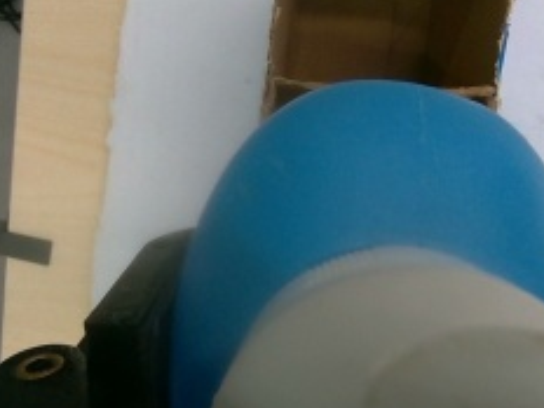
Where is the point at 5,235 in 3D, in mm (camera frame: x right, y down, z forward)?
(-219, 27, 426)

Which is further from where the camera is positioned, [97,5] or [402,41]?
[97,5]

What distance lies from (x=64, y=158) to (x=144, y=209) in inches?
3.11

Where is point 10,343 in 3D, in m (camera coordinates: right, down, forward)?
(-0.223, 0.120, 0.436)

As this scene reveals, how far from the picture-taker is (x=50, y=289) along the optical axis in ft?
1.404

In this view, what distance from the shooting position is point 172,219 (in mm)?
401

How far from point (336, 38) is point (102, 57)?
0.181 m

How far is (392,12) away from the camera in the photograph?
1.217 feet

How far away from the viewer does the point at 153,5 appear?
390 mm

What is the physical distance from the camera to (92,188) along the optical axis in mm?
417

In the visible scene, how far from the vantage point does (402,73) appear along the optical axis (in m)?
0.374

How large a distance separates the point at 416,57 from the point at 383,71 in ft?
0.084

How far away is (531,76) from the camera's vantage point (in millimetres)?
369

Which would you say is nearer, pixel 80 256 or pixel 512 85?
pixel 512 85

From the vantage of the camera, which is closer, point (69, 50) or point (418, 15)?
point (418, 15)

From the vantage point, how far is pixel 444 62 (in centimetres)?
31.5

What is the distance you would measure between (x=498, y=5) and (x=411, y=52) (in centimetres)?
14.7

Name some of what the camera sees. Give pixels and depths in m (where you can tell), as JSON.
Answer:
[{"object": "box", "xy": [392, 15], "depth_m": 0.371}, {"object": "bottle", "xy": [381, 207]}, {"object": "white cap", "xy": [427, 402]}]
